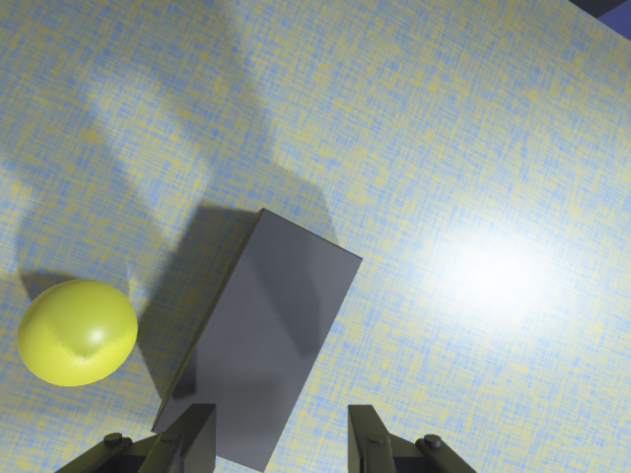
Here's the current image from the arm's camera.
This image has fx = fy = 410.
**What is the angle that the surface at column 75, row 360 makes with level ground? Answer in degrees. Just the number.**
22

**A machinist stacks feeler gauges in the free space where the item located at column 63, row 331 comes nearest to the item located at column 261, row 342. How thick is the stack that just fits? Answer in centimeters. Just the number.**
2

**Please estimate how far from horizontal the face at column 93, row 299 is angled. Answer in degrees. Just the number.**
53

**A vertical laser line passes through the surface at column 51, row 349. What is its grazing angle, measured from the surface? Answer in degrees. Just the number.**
80

